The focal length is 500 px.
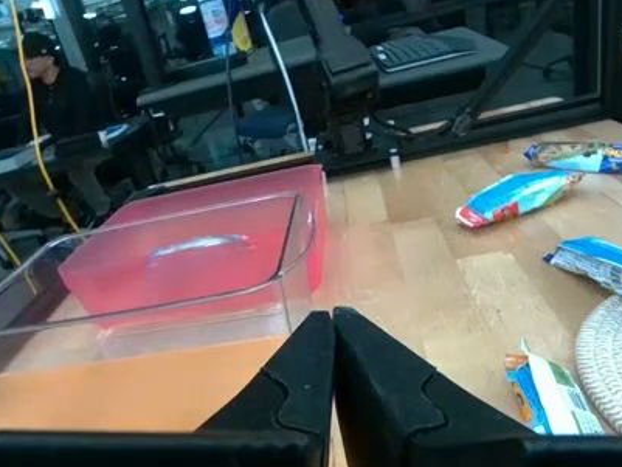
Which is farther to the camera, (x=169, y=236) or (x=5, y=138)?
(x=5, y=138)

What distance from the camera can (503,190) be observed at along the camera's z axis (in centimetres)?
51.6

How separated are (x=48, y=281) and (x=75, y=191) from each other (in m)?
1.506

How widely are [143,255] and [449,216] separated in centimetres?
32.5

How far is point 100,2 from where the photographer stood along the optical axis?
289.7 centimetres

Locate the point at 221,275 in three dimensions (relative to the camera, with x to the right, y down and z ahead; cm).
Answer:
(-8.6, 4.0, 47.1)

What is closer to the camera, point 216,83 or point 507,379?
point 507,379

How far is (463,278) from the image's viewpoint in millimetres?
441

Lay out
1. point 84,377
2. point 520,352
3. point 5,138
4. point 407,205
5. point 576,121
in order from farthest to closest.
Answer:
point 5,138 → point 576,121 → point 407,205 → point 520,352 → point 84,377

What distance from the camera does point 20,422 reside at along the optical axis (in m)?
0.296

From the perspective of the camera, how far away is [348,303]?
44.9 cm

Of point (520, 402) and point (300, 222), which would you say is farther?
point (300, 222)

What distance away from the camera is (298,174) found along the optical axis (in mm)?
584

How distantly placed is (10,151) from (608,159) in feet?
6.295

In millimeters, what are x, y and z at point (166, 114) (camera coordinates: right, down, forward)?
(-308, -253, 1056)

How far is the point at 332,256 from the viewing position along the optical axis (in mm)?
537

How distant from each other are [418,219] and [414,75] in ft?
1.825

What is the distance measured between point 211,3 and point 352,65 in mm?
734

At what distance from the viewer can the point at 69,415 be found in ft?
0.965

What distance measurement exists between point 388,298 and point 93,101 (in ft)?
8.081

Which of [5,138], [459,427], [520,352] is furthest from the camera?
[5,138]

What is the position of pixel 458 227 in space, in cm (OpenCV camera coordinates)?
(15.3, -0.6, 53.1)

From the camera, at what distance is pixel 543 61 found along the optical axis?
2.574ft
